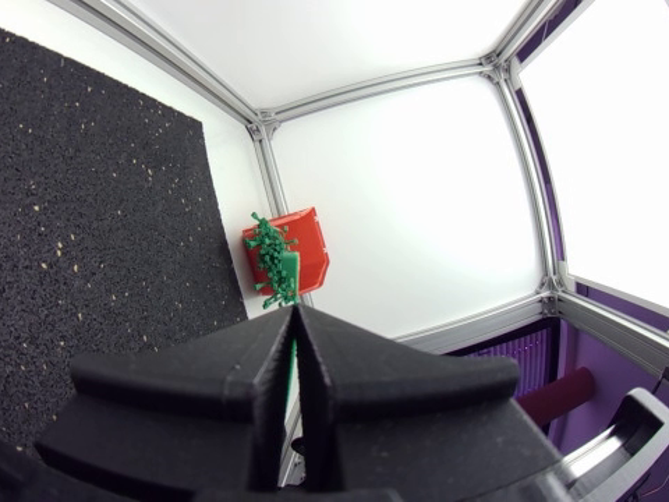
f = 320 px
how much further is the spot at (x=250, y=52) than the spot at (x=46, y=67) from the cam
Roughly is fine. Answer: Something like 352 millimeters.
Range to the spot at (x=484, y=289)? Roughly is fine. Answer: The depth is 855 millimeters.
How far is the spot at (x=484, y=289) to the spot at (x=197, y=325)? Roughly is fine. Answer: They're about 790 millimeters apart.
i need the depth for the spot at (x=414, y=122)
Roughly is fine. Answer: Its depth is about 813 millimeters.
what is the distance from camera to the spot at (x=324, y=21) minus the distance to the spot at (x=197, y=325)
Roughly is fine. Answer: Around 120 millimeters deeper.
